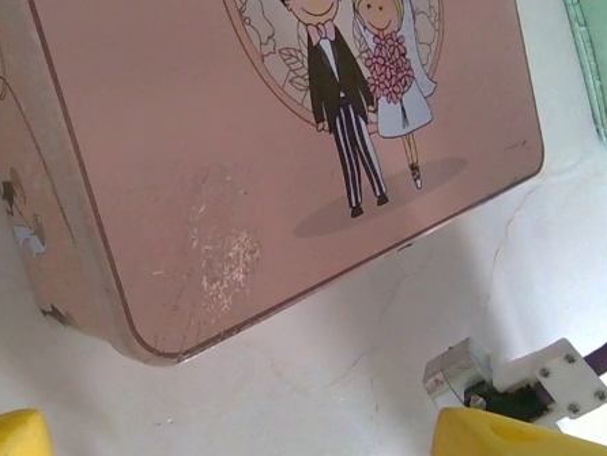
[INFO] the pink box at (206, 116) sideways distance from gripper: left 1.0 cm
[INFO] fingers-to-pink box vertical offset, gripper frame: up 3.4 cm
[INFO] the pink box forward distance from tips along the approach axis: 8.7 cm
